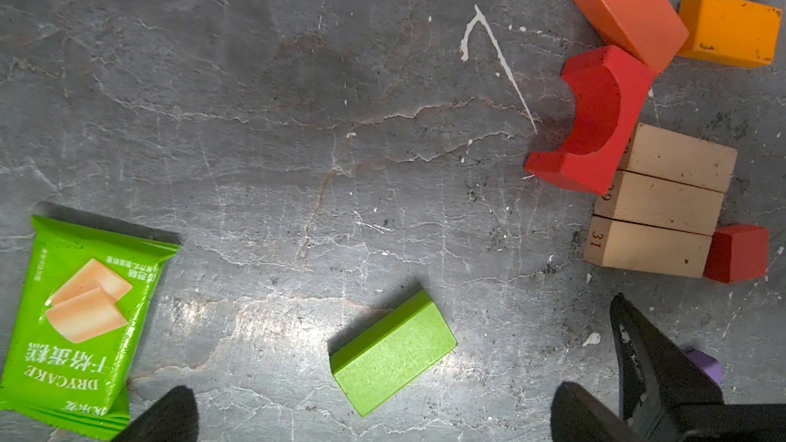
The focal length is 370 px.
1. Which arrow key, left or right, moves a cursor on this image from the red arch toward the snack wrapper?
left
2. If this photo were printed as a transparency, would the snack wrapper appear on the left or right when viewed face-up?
left
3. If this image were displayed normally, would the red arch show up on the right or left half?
right
